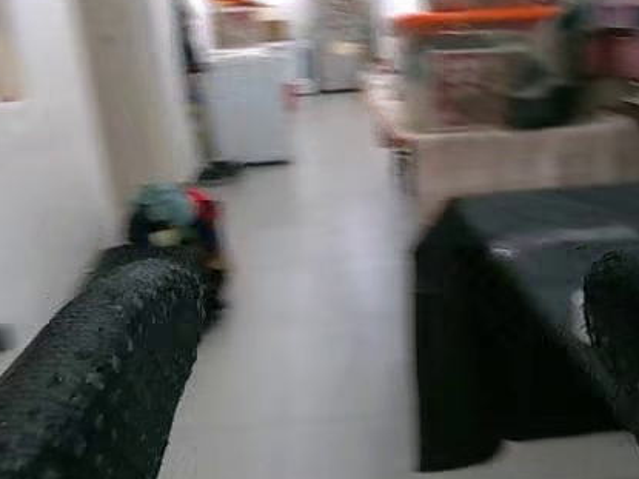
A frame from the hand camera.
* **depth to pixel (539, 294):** 0.61 meters
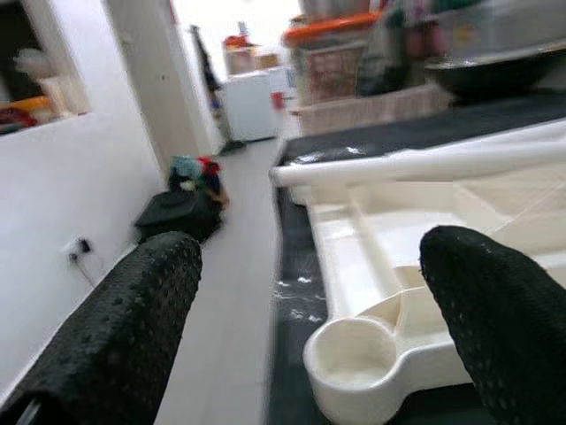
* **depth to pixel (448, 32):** 1.04 meters
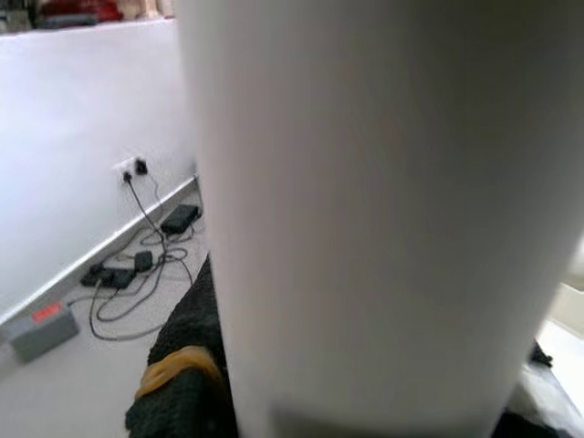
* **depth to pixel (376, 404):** 0.05 meters
